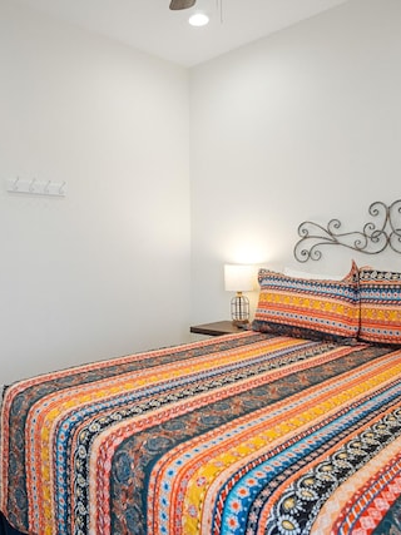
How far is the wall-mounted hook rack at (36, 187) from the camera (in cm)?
290.4
